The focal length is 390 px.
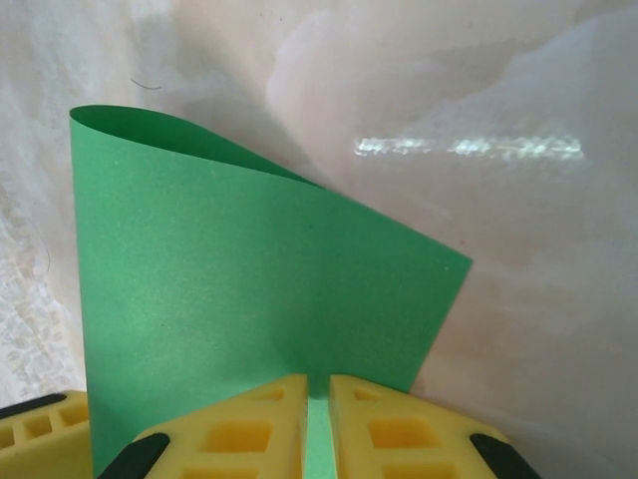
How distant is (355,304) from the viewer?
3.03 inches

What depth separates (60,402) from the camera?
15.2cm

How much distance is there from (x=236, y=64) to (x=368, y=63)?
0.101ft

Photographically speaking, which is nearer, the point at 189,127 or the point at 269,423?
the point at 269,423

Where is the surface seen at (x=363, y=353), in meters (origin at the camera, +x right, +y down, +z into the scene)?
(0.009, 0.022, 0.080)

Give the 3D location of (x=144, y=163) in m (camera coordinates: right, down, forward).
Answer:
(-0.038, -0.018, 0.085)

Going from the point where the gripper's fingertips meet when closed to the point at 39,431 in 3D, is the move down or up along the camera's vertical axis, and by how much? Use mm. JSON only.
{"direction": "down", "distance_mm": 33}

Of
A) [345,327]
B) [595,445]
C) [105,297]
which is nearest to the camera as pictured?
[595,445]

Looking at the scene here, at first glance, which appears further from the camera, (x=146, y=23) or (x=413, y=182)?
(x=146, y=23)

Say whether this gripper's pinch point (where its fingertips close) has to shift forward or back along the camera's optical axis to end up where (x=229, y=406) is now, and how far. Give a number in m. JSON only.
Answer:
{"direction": "back", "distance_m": 0.020}

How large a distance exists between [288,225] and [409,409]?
42 mm

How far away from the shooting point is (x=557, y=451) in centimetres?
6.3

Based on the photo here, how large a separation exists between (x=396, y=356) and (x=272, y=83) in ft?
0.19

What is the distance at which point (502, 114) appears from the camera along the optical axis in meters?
0.05

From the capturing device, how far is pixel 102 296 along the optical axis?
0.11 metres

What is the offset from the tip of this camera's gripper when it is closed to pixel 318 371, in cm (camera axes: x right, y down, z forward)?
(-0.1, -0.7, -0.6)

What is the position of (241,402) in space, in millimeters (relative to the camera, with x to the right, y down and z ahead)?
(-15, 30, 74)

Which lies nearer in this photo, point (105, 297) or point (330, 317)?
point (330, 317)

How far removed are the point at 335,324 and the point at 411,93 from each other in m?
0.05

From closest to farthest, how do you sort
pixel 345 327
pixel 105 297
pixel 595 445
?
pixel 595 445 → pixel 345 327 → pixel 105 297

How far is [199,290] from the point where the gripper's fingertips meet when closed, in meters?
0.04

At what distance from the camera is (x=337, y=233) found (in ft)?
0.24

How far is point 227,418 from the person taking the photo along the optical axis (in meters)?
0.07

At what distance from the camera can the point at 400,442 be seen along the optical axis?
0.07m

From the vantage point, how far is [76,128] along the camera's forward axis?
0.09 meters

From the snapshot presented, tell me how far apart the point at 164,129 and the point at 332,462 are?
0.09 metres

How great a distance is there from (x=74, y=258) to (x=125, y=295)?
0.286 ft
